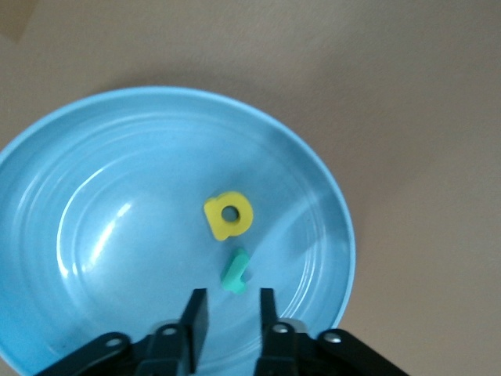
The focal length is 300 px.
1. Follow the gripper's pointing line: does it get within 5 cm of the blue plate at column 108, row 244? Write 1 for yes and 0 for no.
0
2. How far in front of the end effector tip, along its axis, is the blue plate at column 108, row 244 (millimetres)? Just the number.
8
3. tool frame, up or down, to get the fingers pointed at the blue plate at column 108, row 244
up
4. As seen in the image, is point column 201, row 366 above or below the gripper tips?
below
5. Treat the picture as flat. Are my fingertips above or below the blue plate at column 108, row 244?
below
